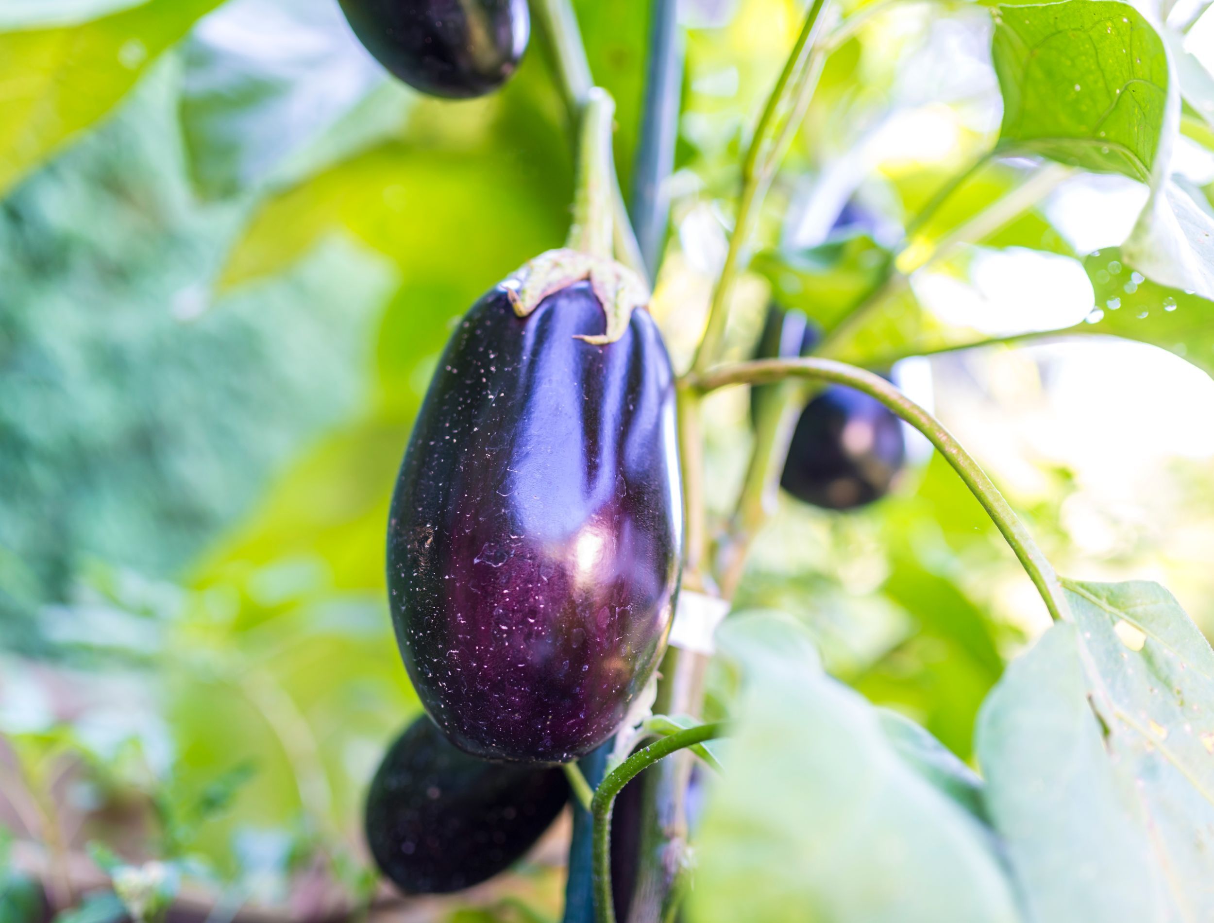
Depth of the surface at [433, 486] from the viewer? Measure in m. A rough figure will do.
0.29 m

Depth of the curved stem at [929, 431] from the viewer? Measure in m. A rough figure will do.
0.29 m

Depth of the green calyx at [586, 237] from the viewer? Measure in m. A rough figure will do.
0.34 m

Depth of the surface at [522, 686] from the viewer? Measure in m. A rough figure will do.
0.27 m

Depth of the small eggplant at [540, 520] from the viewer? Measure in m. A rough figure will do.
0.27 m

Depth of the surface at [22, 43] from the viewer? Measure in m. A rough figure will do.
0.46 m

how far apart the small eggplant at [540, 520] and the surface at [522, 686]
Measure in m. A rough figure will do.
0.04 m

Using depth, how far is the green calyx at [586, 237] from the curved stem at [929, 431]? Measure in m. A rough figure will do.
0.12 m

